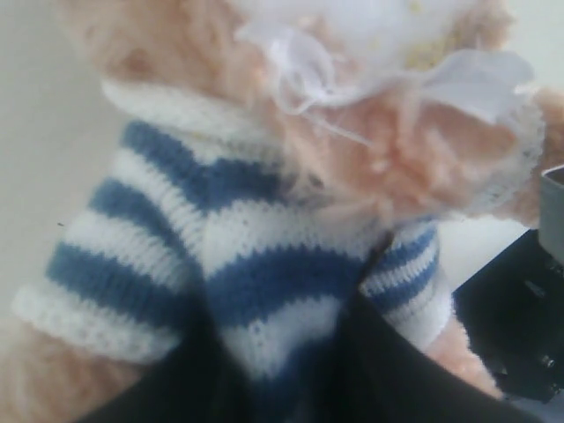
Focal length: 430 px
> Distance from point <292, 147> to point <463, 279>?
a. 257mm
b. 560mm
a
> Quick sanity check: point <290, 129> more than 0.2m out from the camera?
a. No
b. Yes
a
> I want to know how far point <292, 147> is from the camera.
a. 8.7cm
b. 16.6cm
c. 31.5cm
a
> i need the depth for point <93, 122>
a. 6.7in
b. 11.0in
a
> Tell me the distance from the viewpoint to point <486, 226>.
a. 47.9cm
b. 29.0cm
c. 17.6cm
b
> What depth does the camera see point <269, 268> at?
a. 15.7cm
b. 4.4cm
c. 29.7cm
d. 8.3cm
d
